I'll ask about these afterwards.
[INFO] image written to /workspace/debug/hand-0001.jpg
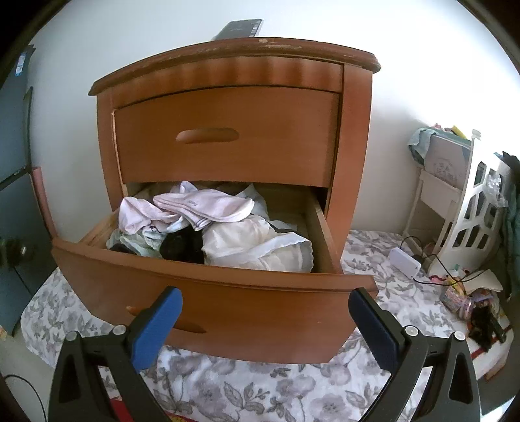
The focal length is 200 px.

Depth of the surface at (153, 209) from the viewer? 25.3 centimeters.
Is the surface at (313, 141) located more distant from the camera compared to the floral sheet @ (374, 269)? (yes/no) No.
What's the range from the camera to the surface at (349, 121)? 23.3 centimeters.
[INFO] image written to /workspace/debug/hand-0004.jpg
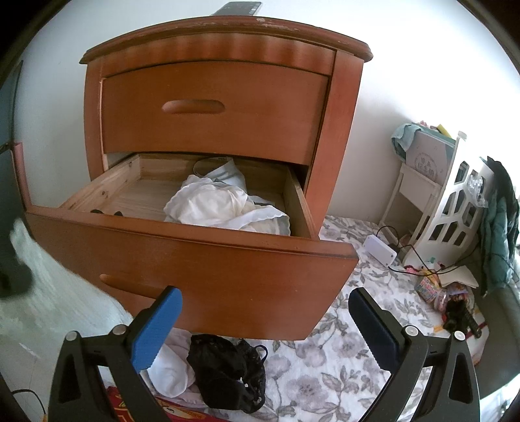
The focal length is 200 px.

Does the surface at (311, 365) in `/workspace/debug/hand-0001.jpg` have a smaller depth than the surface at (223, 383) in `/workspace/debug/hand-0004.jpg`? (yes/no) No.
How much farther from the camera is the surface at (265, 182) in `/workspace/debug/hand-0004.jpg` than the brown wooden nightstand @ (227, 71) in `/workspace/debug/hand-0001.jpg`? 20.2 centimeters.
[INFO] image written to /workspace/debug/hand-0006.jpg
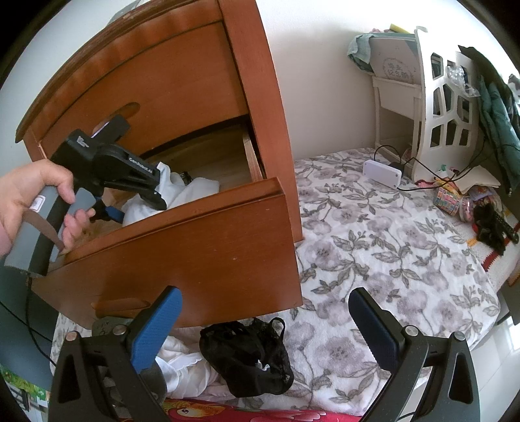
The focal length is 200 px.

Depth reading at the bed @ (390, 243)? 34.6 centimeters.
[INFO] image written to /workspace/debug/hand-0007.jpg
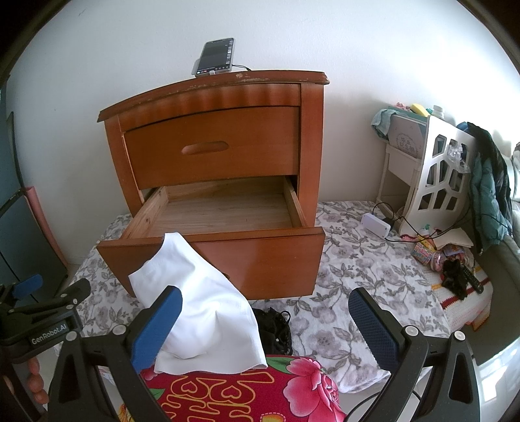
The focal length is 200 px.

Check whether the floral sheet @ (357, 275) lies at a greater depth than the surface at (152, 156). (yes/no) Yes.
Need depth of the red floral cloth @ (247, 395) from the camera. 15.0 centimeters.
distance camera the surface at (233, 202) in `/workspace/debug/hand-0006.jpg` 10.1 centimeters.
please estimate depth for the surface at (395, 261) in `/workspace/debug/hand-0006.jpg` 31.6 centimeters.
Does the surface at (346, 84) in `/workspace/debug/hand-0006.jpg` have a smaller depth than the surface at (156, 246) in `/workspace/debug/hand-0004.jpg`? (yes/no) No.
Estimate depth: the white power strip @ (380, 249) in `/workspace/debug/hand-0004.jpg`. 53.5 centimeters.
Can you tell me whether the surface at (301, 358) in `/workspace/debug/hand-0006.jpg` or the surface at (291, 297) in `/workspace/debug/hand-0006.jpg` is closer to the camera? The surface at (291, 297) in `/workspace/debug/hand-0006.jpg`.
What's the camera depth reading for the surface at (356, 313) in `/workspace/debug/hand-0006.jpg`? 9.5 centimeters.
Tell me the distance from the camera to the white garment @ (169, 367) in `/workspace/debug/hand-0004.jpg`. 21.6 centimeters.
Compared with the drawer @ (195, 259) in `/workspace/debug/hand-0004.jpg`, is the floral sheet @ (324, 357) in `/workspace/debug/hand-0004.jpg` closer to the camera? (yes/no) No.
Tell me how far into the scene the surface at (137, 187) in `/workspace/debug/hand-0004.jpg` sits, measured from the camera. 36.5 centimeters.
